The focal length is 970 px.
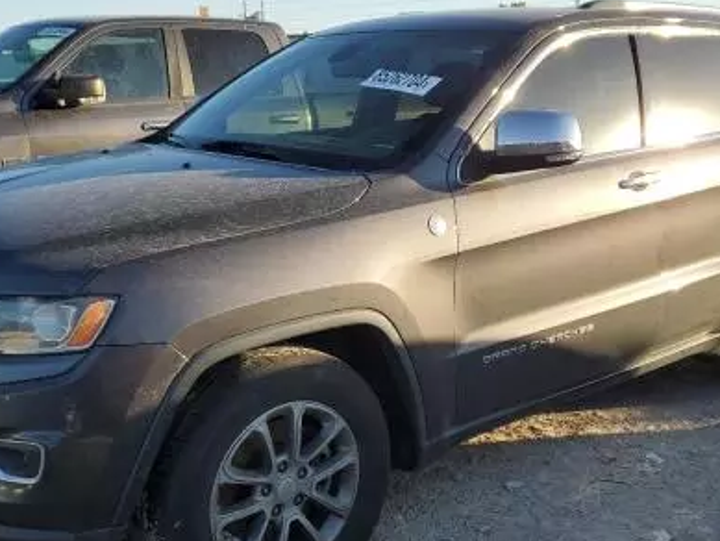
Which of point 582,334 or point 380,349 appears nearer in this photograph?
point 380,349

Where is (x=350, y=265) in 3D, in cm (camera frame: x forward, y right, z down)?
(283, -3, -1)

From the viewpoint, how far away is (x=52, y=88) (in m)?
6.46

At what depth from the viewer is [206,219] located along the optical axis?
274 cm

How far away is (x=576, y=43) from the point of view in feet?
12.2

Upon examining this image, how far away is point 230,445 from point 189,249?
1.80ft

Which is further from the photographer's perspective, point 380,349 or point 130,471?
point 380,349

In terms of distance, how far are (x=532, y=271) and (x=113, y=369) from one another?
1.56 metres

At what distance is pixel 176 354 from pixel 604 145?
2.00m

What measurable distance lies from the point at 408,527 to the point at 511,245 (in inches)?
42.8

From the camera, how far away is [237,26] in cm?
736

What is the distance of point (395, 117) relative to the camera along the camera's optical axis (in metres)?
3.43

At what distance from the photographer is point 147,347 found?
244 cm

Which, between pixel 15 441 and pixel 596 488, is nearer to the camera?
pixel 15 441

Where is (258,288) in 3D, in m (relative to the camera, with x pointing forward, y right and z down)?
(2.63, -0.28, 0.05)

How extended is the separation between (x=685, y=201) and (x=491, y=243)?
1.17 m

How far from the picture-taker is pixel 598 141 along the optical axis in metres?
3.70

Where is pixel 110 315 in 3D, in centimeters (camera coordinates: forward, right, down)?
(243, -63, 11)

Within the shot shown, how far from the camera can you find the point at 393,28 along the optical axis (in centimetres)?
398

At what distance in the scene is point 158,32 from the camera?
6987 millimetres

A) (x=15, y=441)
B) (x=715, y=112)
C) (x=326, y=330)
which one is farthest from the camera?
(x=715, y=112)

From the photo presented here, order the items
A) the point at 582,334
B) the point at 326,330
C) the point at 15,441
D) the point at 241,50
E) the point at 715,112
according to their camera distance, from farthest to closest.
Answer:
the point at 241,50 → the point at 715,112 → the point at 582,334 → the point at 326,330 → the point at 15,441

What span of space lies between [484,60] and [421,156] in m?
0.54
